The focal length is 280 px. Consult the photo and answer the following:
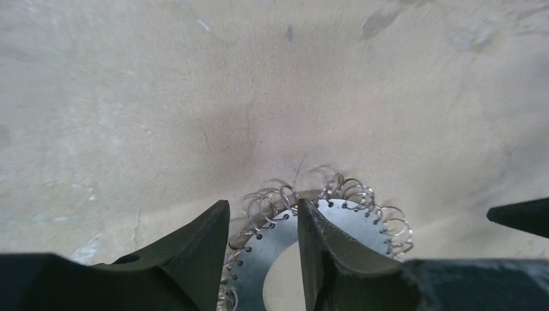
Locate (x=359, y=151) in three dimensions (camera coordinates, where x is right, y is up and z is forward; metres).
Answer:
(0.061, 0.005, 0.208)

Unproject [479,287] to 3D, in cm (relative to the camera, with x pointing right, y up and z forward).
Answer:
(2.3, -1.4, 3.1)

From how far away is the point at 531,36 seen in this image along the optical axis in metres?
0.23

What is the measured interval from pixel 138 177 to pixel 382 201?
0.18 metres

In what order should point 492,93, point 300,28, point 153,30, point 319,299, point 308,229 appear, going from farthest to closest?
1. point 492,93
2. point 300,28
3. point 153,30
4. point 308,229
5. point 319,299

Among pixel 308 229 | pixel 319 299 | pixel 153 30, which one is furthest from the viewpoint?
pixel 153 30

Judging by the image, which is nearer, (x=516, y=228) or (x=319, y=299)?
(x=319, y=299)

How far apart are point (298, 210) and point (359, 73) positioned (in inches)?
4.46

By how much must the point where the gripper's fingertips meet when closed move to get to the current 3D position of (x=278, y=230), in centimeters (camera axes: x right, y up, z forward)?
(0.8, -2.8, 5.5)

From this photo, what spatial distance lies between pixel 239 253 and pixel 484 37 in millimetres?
253

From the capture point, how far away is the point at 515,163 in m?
0.26

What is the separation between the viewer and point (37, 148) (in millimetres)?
153

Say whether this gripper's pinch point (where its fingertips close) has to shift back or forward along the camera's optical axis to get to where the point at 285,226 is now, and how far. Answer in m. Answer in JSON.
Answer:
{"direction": "forward", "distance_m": 0.056}

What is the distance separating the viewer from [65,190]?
0.16m

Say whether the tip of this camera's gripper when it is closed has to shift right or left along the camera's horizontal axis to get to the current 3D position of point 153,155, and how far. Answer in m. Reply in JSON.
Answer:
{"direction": "left", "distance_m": 0.069}

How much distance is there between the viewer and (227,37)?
0.551ft

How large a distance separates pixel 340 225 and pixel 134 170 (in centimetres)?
15.1

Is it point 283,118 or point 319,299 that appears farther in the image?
point 283,118

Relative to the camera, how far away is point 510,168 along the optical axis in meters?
0.26

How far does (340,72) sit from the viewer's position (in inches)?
7.56

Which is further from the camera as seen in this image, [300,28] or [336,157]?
[336,157]

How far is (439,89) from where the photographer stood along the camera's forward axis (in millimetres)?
217

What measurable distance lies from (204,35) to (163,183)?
0.09 m

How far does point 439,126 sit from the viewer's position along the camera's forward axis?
224 millimetres

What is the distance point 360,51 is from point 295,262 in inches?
6.32

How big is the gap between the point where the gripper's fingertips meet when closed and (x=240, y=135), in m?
0.06

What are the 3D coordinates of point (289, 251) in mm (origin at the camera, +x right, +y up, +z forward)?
(8, -70, 209)
